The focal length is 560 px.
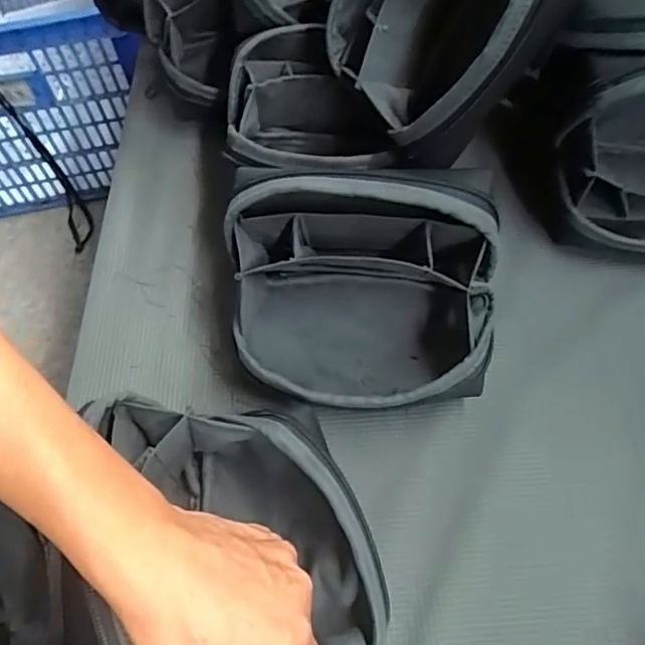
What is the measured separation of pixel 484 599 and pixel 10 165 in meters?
1.674

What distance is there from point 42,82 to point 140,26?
0.962 meters

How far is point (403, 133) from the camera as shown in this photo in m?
0.332

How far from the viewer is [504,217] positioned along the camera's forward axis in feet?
1.425

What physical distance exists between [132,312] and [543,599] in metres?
0.335

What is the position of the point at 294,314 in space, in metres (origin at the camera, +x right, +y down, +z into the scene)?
(-0.019, -0.005, 0.393)

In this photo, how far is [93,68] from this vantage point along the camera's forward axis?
1388mm

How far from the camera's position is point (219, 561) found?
0.786 feet

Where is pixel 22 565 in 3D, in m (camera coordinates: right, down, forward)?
(-0.163, 0.132, 0.305)

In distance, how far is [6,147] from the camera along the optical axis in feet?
4.964

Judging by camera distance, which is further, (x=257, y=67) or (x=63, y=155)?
(x=63, y=155)

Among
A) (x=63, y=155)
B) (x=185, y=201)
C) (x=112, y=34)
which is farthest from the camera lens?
(x=63, y=155)

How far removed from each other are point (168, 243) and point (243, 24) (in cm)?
18.0

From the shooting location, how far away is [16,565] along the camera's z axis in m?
0.302

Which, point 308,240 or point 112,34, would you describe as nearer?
point 308,240

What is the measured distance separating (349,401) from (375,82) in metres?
0.203

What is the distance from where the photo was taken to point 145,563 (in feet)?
0.713

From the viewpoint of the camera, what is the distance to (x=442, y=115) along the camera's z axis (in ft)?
1.014

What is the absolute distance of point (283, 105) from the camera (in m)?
0.437

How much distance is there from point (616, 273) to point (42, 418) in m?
0.389

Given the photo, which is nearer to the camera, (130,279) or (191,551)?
(191,551)

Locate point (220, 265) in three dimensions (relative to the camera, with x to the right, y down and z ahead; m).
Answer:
(-0.079, -0.044, 0.437)

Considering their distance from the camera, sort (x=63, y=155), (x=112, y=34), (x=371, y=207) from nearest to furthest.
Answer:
(x=371, y=207), (x=112, y=34), (x=63, y=155)
